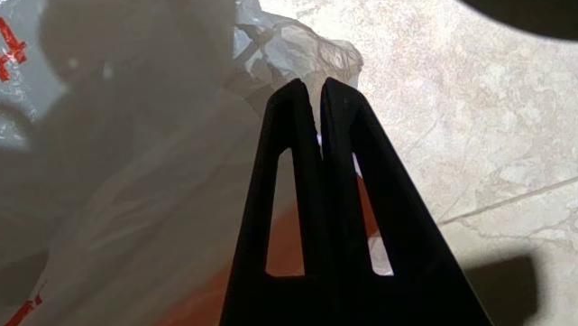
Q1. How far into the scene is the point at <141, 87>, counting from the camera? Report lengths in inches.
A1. Roughly 8 in.

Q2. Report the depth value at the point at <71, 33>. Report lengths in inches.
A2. Roughly 8 in.

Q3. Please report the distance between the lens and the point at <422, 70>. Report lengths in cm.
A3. Roughly 32 cm.

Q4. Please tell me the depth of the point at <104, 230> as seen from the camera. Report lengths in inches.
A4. Roughly 7 in.

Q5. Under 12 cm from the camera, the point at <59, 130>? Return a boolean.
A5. False

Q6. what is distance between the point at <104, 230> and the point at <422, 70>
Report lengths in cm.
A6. Roughly 20 cm.

